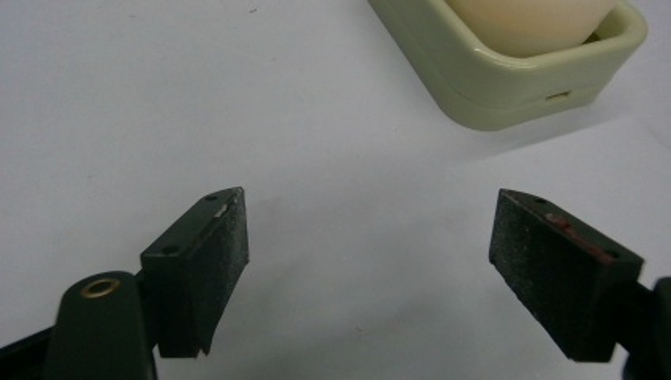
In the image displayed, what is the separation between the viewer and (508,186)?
5.43 inches

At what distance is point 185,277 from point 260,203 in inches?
2.64

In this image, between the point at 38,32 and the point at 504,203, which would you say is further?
the point at 38,32

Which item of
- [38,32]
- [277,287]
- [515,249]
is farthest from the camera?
[38,32]

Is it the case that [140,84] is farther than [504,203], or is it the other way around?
[140,84]

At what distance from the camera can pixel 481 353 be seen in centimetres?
10.8

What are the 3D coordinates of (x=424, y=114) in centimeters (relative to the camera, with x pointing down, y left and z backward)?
(-3.4, -4.1, -15.4)

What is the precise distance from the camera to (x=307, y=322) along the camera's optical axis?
0.362ft

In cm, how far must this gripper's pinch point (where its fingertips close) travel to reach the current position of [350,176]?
2.7

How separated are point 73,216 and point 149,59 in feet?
0.27

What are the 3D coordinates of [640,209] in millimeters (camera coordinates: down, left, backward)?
(8, -122, -135)

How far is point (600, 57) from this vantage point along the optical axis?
13.5 cm

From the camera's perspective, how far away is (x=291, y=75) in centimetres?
16.3

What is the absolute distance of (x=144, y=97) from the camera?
152 mm

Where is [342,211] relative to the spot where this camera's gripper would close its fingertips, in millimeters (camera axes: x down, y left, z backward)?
(2, 7, -17)

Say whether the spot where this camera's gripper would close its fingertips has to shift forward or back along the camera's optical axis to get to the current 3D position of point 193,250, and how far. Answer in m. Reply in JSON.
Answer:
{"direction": "back", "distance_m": 0.046}

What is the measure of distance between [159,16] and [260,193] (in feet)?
0.40

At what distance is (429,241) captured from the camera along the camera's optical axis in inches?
4.92

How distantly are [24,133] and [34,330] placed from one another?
0.08 m

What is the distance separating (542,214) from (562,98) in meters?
0.10

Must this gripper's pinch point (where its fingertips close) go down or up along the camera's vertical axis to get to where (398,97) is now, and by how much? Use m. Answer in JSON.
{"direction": "up", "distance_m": 0.049}

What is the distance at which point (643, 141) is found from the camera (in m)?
0.15

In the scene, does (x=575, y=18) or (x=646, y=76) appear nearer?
(x=575, y=18)

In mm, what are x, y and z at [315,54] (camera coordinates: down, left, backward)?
(-67, 9, -170)

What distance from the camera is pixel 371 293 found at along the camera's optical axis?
4.54 inches

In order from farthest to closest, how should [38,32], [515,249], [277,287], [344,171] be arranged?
[38,32] → [344,171] → [277,287] → [515,249]

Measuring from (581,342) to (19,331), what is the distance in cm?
15.2
